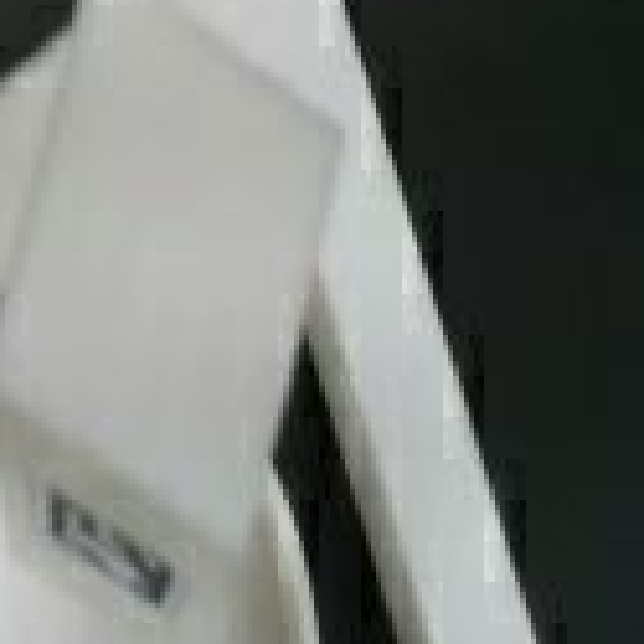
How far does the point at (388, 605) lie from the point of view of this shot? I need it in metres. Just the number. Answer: 0.197
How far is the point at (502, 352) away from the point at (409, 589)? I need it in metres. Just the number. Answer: 0.052
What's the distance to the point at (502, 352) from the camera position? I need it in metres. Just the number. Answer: 0.208
